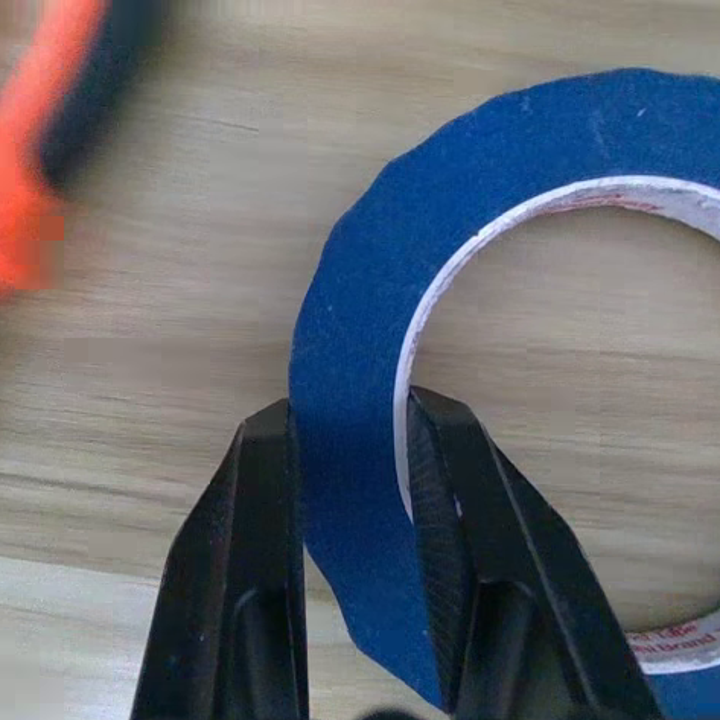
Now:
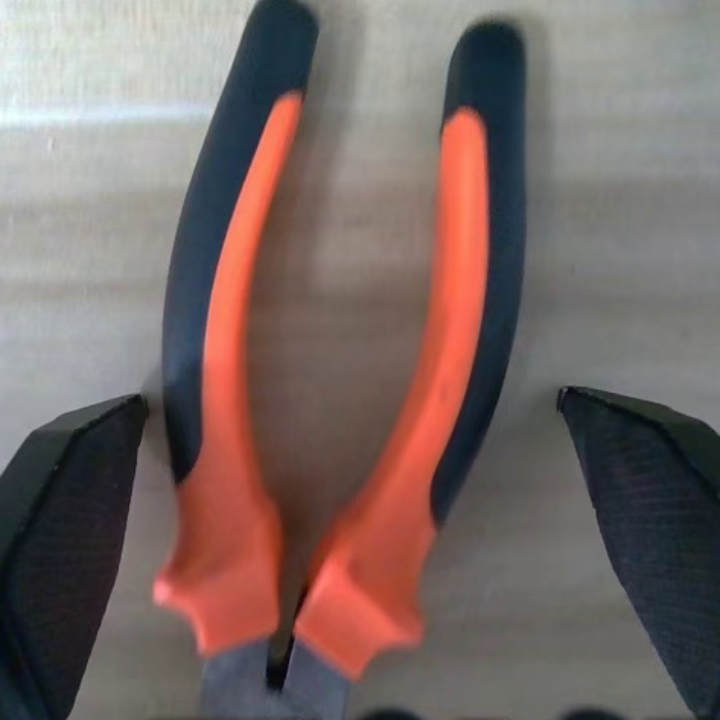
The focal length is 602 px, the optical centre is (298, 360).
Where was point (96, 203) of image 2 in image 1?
out of view
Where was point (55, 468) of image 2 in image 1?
on the gripper
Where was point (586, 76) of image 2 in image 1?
out of view
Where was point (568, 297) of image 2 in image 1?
[259, 74]
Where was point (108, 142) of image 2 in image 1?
out of view
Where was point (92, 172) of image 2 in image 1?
out of view
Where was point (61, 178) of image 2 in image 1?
out of view
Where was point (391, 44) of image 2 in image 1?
out of view
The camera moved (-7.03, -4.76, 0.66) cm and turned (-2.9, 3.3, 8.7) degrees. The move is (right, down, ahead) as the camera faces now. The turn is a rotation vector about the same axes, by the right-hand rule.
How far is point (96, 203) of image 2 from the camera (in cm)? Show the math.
Same point in image 1: out of view, so can't triangulate
Depth by eye ≈ 10.4 cm
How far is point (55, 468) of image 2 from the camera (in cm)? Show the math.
Same point in image 1: it moves with the camera, so can't triangulate
Depth by eye ≈ 7.2 cm
